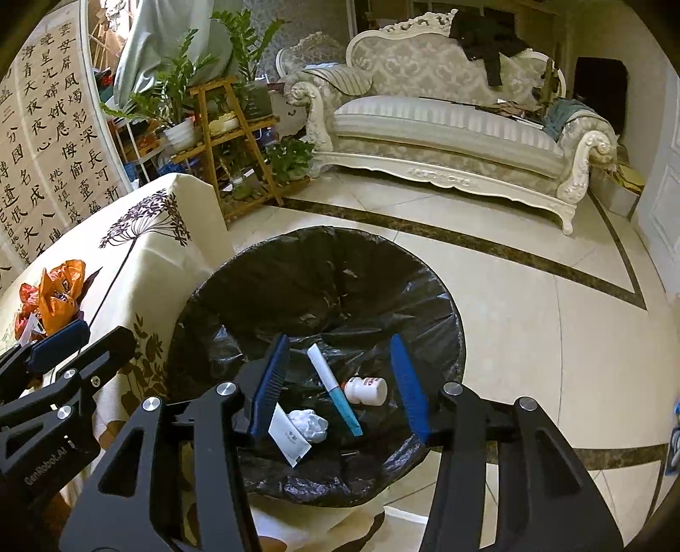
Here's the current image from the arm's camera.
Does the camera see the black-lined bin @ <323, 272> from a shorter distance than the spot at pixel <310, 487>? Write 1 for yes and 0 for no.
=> 0
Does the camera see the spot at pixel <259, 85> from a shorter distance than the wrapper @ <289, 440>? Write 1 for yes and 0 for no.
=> 0
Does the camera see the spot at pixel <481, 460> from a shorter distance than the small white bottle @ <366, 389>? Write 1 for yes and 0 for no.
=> 1
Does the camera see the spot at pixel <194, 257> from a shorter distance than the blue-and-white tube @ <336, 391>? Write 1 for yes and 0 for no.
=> 0
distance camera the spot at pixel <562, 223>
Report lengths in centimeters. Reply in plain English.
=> The camera is separated from the spot at pixel <562, 223> by 103.6 cm.
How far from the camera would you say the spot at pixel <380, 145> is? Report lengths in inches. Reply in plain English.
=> The spot at pixel <380, 145> is at a depth of 50.5 in.
